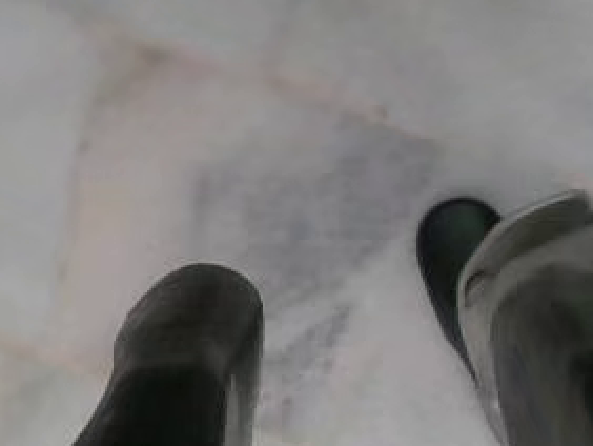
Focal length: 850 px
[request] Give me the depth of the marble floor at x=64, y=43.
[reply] 615 mm.
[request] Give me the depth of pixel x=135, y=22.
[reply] 607 mm.
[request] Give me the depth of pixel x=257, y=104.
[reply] 601 mm.
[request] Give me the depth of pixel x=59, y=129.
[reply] 621 mm.
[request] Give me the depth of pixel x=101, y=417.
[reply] 74 mm.
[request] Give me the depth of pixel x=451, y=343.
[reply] 594 mm.
